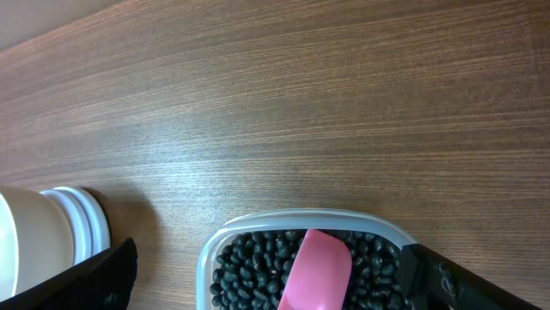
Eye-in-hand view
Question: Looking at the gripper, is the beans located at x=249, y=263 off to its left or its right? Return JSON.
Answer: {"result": "left"}

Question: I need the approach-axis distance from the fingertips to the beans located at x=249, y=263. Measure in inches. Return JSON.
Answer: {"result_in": 3.2}

